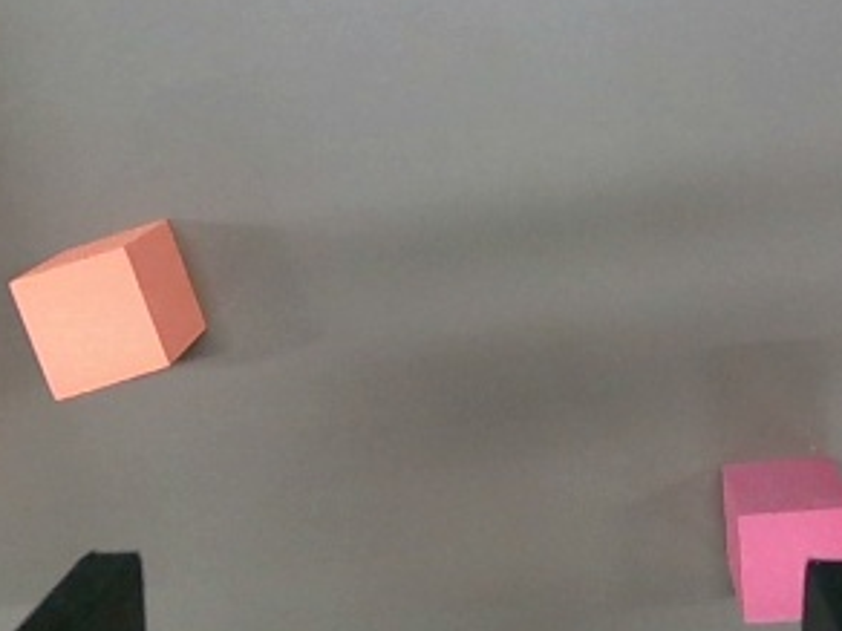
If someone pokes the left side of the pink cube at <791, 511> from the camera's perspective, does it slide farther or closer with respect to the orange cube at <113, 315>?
Farther.

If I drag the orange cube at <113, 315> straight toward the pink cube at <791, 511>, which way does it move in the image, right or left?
Right.

